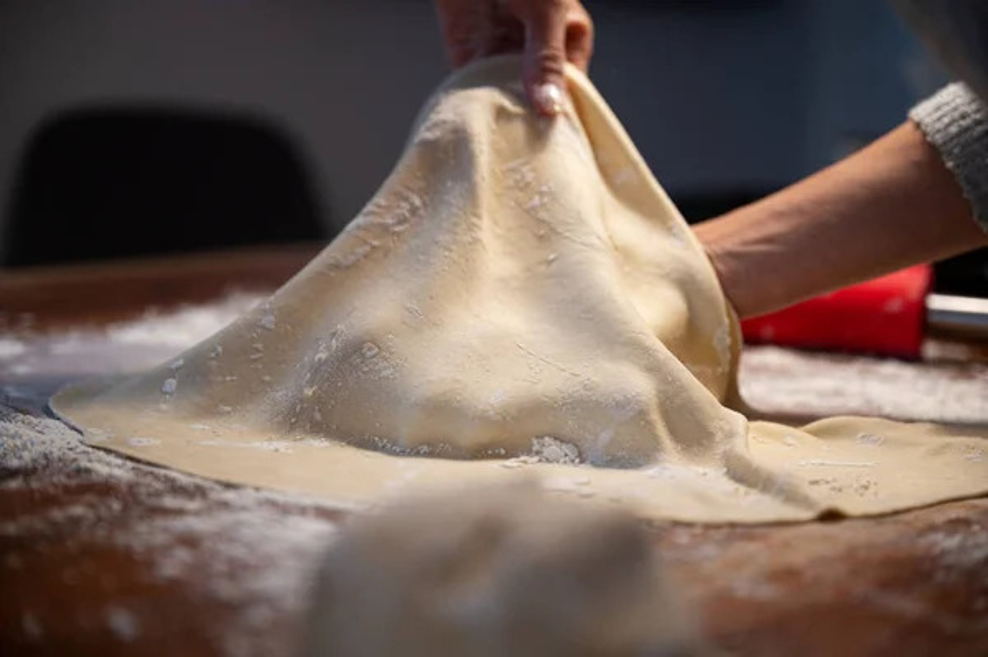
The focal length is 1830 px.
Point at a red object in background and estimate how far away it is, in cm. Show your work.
Pixel: (855, 318)
Edges: (745, 336), (926, 307)
Apparent size = √((926 - 745)² + (336 - 307)²) = 183 px
Actual size ≈ 12.5 cm
Depth = focal length × actual size / apparent size = 1830 × 12.5 / 183 = 125.0 cm
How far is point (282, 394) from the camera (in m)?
0.966
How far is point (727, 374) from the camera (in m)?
0.997
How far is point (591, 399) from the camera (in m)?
0.909
